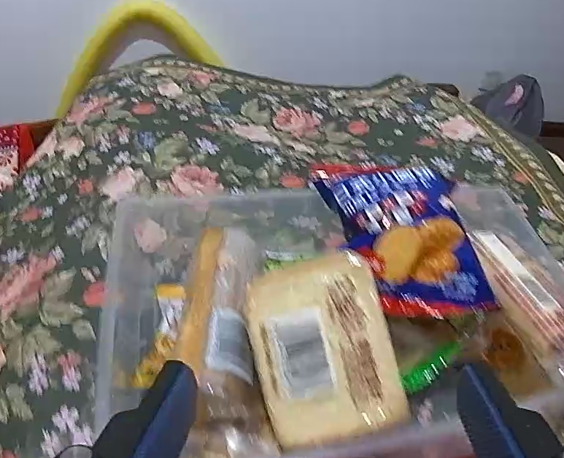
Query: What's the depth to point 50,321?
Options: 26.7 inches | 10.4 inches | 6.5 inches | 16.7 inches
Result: 10.4 inches
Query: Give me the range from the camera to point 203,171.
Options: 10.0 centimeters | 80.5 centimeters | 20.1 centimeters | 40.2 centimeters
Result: 40.2 centimeters
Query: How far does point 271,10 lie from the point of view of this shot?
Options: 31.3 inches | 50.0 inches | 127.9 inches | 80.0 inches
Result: 50.0 inches
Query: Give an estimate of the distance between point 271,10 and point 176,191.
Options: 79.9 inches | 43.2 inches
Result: 43.2 inches
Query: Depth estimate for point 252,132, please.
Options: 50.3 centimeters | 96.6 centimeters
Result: 50.3 centimeters
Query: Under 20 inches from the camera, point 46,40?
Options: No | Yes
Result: No
